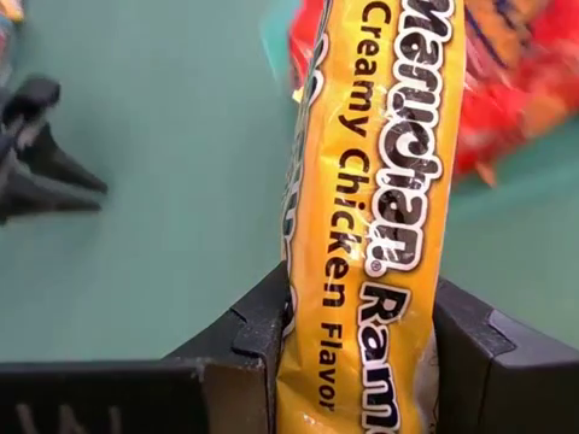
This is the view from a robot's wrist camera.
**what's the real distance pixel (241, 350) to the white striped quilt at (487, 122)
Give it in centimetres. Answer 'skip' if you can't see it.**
skip

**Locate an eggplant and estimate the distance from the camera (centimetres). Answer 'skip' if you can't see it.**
skip

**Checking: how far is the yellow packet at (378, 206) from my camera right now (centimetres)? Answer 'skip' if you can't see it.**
6.8

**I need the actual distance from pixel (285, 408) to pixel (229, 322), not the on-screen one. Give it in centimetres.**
1.8

